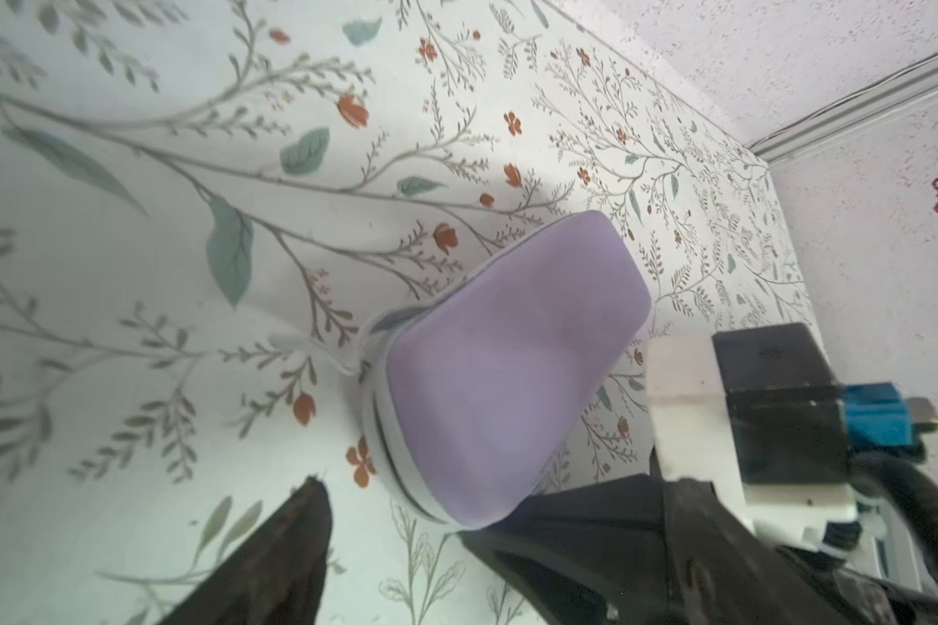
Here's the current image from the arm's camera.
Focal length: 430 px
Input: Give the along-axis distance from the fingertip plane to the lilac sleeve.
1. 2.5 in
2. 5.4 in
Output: 1. 2.5 in
